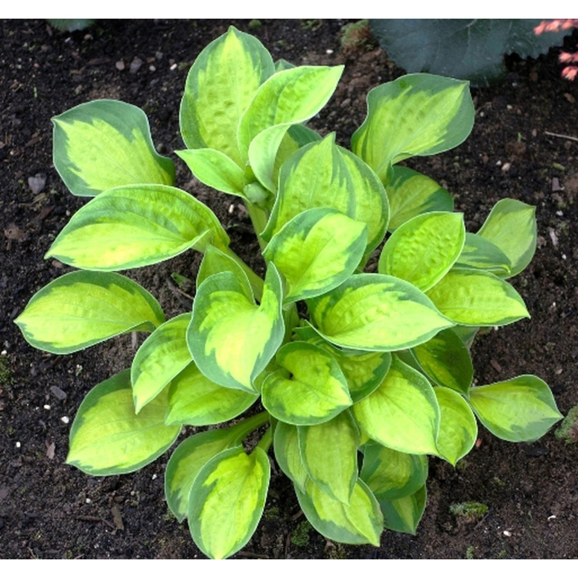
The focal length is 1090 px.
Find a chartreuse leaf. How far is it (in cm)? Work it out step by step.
Pixel: (135, 229)
Edge pixels: (52, 243), (215, 216)
Span in pixels = √((215 - 52)² + (243 - 216)²) = 165 px
Actual span ≈ 9.1 cm
Depth = focal length · actual span / span in pixels = 1090 · 9.1 / 165 = 60.1 cm
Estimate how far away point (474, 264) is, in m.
0.636
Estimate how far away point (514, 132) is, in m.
0.813
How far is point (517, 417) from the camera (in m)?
0.664
